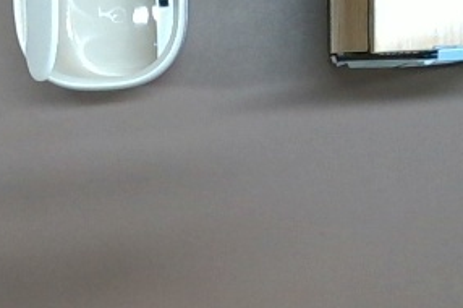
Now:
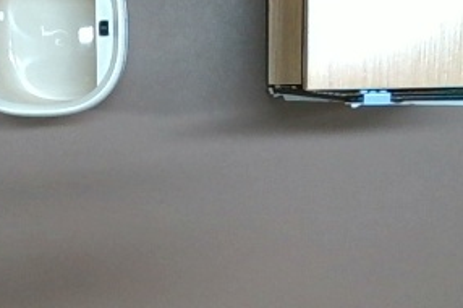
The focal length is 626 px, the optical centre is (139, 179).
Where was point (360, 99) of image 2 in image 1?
[433, 55]
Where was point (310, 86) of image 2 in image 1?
[377, 49]
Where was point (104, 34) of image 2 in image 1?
[164, 5]
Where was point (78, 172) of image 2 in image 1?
[139, 148]
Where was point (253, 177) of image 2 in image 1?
[316, 148]
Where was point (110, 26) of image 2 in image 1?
out of view
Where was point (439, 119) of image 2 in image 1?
out of view
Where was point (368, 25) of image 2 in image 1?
out of view
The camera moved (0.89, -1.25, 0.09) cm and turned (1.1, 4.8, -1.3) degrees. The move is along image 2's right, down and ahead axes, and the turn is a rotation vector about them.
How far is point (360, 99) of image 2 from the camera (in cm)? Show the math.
In image 1: (433, 55)
Lens distortion: small
Without the rotation = (433, 55) rotated by (-1.1, -4.8, 1.3) degrees = (373, 77)
Disparity in y = 77 − 99 = -22 px
Pixels from centre = 77 − 179 = -102 px
Depth = (focal length × move down − pixels from centre × move ahead) ÷ disparity = (626 × (-1.25) − (-102) × 0.09) ÷ (-22) = (-782.5 − (-9.18)) ÷ (-22) = -773.32 ÷ (-22) = 35.2 cm
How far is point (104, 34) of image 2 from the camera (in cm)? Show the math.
In image 1: (164, 5)
Lens distortion: small
Without the rotation = (164, 5) rotated by (-1.1, -4.8, 1.3) degrees = (115, 18)
Disparity in y = 18 − 34 = -16 px
Pixels from centre = 18 − 179 = -161 px
Depth = (focal length × move down − pixels from centre × move ahead) ÷ disparity = (626 × (-1.25) − (-161) × 0.09) ÷ (-16) = (-782.5 − (-14.49)) ÷ (-16) = -768.01 ÷ (-16) = 48.0 cm
